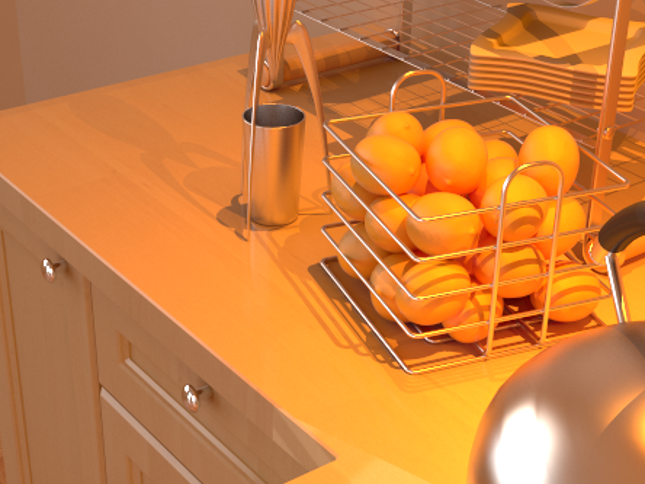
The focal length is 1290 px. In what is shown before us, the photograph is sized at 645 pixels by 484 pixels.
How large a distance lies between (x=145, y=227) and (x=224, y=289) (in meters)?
0.14

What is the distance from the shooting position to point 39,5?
8.70ft

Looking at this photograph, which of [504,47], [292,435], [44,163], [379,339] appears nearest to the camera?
[292,435]

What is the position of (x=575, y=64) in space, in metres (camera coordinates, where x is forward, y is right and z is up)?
(1.19, 0.23, 0.16)

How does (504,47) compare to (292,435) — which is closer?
(292,435)

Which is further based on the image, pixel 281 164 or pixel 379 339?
pixel 281 164

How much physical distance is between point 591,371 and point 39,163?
2.63 feet

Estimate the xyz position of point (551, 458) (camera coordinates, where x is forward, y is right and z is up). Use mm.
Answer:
(672, 120, -113)

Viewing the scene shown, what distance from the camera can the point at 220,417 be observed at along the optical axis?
1.12 metres

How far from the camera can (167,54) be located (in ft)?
7.45

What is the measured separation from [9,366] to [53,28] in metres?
1.24

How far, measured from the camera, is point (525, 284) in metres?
1.03

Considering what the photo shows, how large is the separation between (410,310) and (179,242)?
29 cm

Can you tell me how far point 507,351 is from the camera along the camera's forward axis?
3.44ft

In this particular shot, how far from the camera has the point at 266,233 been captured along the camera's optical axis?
48.3 inches

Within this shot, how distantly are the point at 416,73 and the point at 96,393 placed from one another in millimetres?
491

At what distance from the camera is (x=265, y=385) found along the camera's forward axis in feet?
3.30

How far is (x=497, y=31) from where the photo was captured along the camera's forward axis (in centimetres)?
126

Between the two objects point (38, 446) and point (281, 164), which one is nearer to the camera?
point (281, 164)

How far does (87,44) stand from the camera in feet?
8.27

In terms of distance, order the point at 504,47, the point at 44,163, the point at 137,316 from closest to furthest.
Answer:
the point at 137,316, the point at 504,47, the point at 44,163

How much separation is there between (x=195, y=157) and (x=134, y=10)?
1.02m

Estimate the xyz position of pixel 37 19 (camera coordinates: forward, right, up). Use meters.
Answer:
(2.68, -0.59, 0.46)
